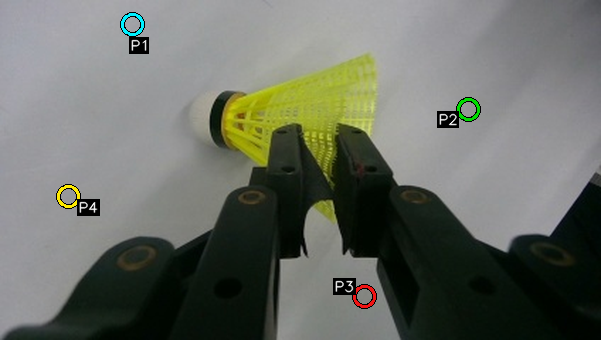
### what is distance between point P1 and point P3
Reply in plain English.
A straight line from point P1 to point P3 would be 18.4 cm long.

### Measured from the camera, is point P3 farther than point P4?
Yep.

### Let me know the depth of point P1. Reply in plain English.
The distance between the lens and point P1 is 14.8 cm.

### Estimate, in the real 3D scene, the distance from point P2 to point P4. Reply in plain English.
The segment joining point P2 and point P4 has a length of 21.5 cm.

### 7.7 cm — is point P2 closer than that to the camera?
Nope.

